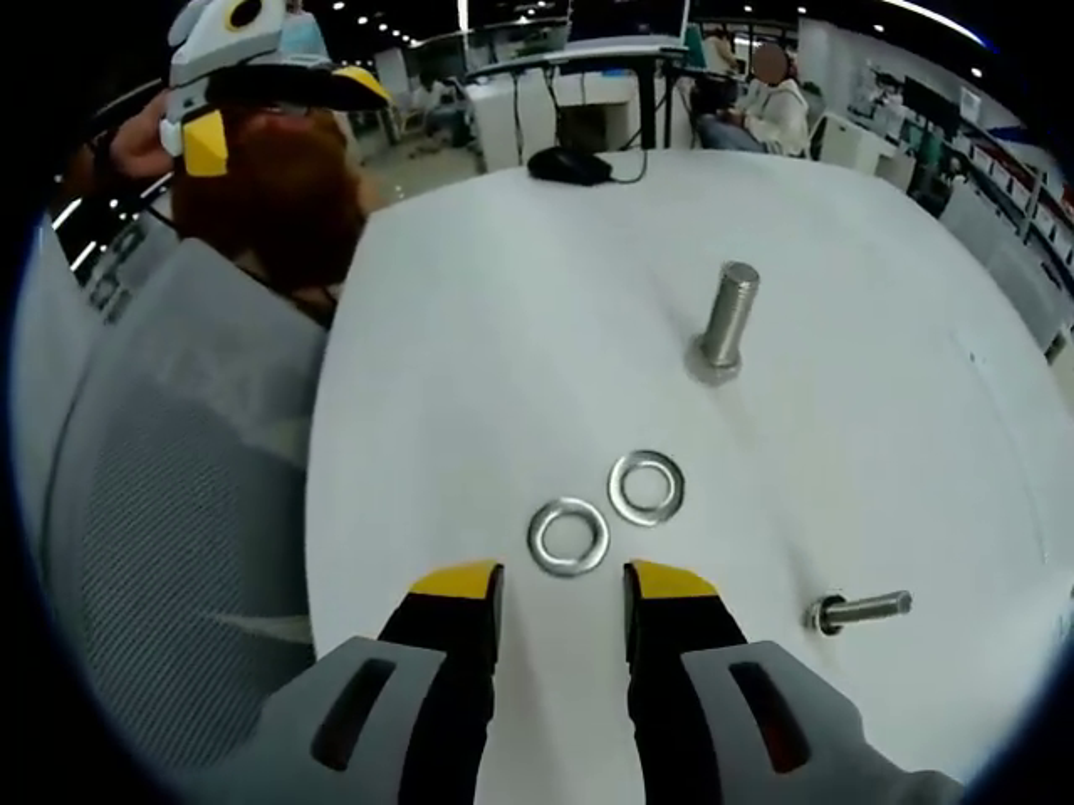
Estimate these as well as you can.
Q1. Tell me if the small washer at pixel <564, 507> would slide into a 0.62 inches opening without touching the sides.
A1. no

